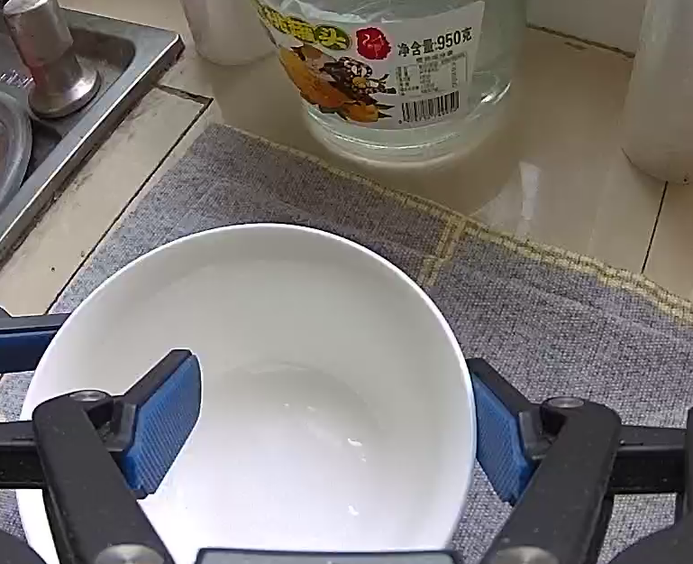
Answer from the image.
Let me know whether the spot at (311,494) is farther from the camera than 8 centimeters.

Yes

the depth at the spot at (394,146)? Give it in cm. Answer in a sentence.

I'd estimate 25.6 centimeters.

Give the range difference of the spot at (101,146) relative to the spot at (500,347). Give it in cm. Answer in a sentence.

The spot at (101,146) is 7.5 centimeters farther back.

